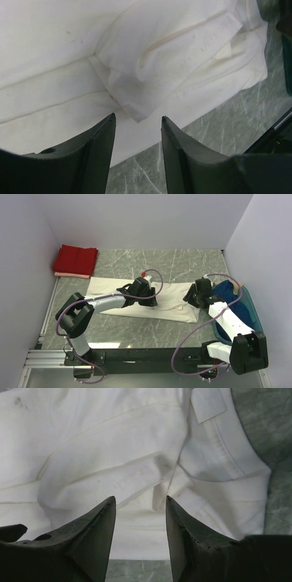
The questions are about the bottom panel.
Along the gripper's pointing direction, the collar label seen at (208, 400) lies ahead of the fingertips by 9.0 centimetres.
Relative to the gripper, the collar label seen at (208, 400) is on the right.
